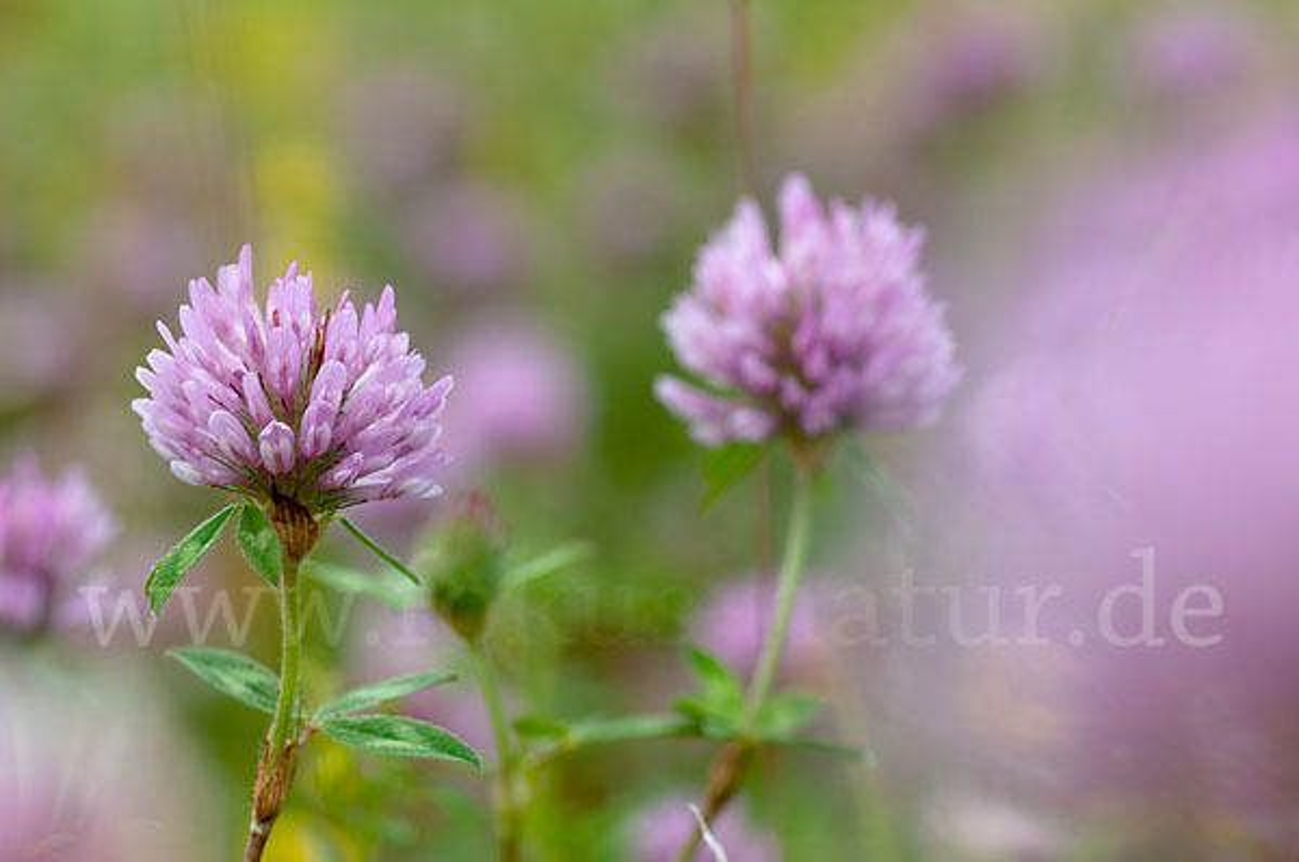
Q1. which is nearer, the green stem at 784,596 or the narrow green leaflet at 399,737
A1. The narrow green leaflet

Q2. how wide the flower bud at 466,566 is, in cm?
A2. About 0.7 cm

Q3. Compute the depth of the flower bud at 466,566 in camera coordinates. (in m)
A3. About 0.205 m

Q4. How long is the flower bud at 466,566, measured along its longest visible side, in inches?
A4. About 0.5 in

